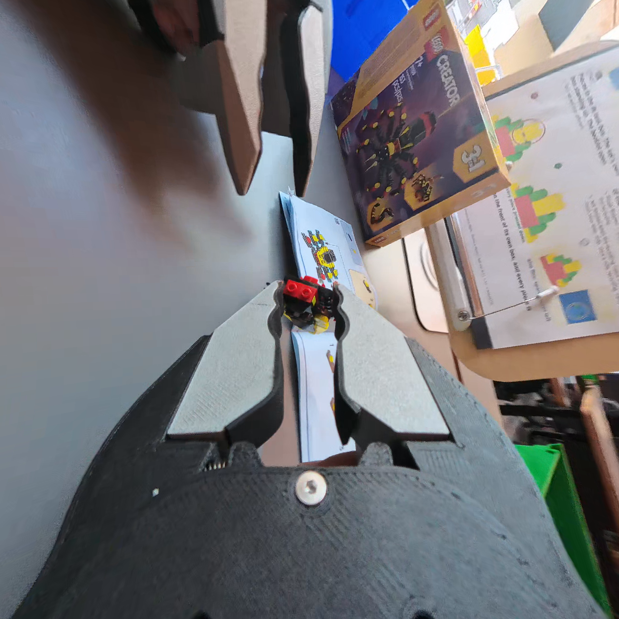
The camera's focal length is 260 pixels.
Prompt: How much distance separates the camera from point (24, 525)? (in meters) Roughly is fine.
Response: 0.10 m

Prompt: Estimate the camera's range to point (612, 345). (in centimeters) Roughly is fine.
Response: 25 cm

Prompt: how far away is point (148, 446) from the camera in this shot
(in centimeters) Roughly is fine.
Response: 6 cm

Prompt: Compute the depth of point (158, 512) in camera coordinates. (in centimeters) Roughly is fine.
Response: 5 cm

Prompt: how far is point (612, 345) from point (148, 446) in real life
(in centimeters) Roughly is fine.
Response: 38 cm

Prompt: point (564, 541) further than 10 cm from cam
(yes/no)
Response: Yes

